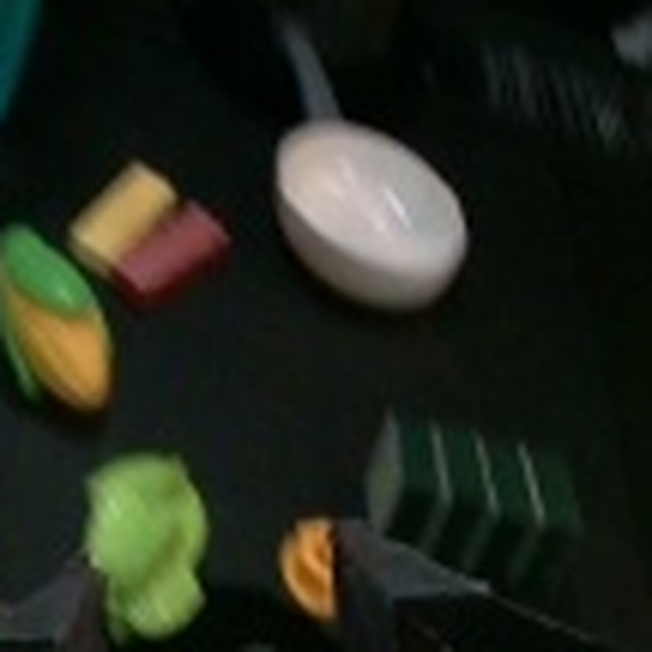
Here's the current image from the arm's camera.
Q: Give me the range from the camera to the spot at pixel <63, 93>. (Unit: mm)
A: Approximately 565 mm.
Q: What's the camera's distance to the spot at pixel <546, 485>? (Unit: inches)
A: I'd say 16.7 in.
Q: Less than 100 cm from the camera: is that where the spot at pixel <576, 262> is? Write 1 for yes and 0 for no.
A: 1
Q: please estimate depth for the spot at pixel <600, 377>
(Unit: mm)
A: About 543 mm from the camera.
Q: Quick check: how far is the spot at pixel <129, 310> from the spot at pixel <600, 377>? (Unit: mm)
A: Roughly 260 mm in a straight line.
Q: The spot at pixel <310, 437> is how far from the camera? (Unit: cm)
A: Somewhere near 44.8 cm.
